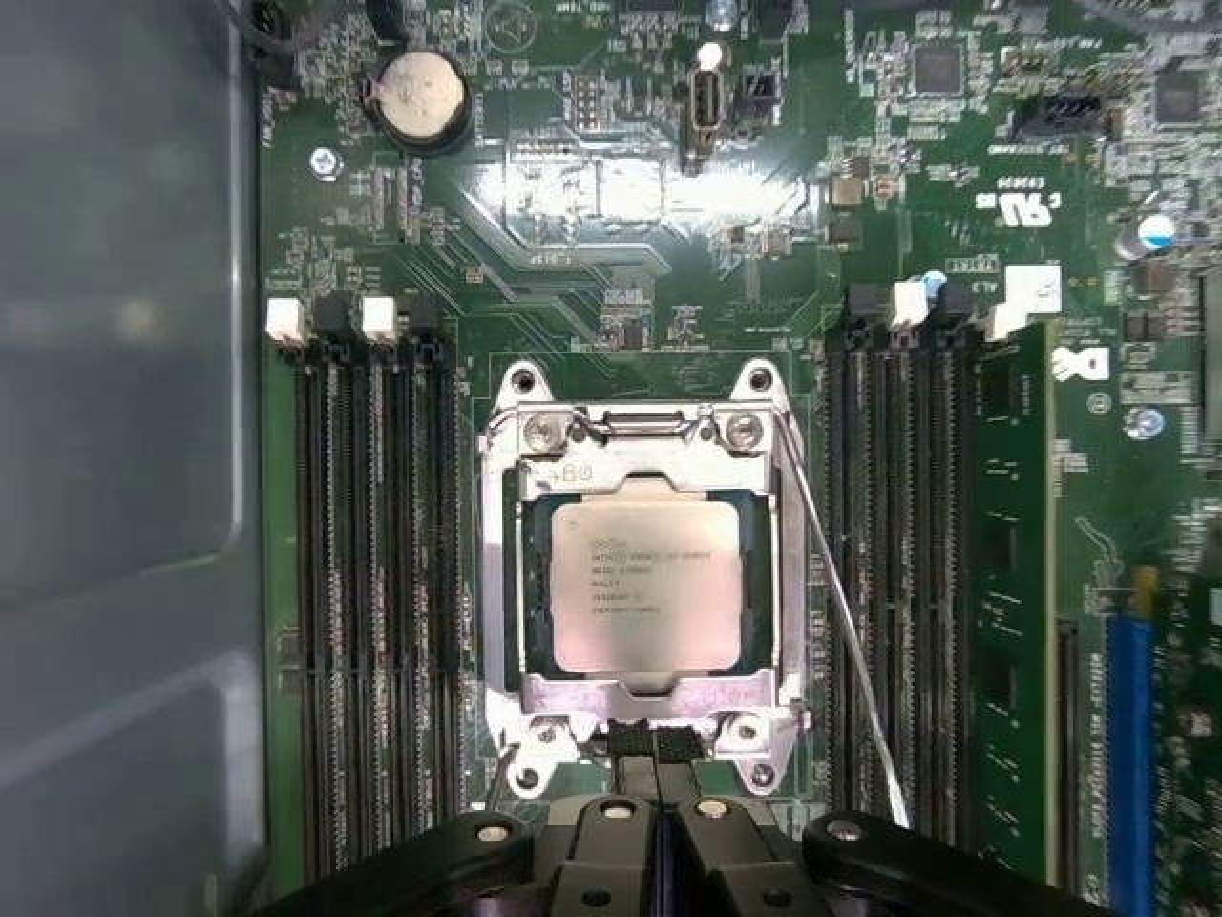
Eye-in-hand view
Edge to edge, the chip at x=936, y=62 spans 0.012 m.
From the viewpoint of this photo, the motherboard is 0.181 m away.
Judging by eye, the chip at x=936, y=62 is 0.181 m from the camera.
